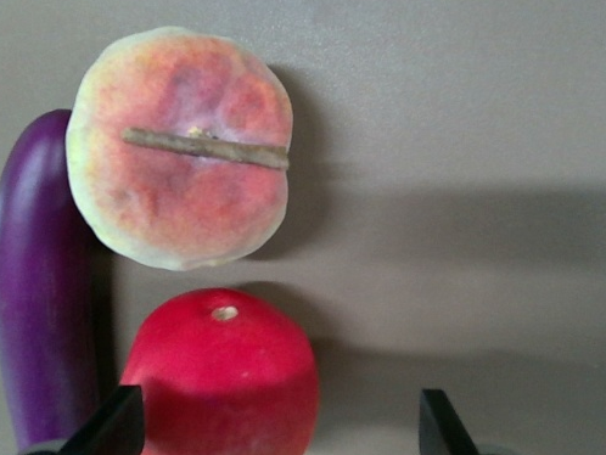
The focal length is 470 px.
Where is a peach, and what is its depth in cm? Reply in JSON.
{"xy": [169, 90], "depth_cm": 13.5}
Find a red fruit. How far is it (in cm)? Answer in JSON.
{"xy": [223, 368], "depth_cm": 14.9}
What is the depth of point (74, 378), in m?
0.208
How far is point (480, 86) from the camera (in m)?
0.174
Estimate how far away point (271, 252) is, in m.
0.204
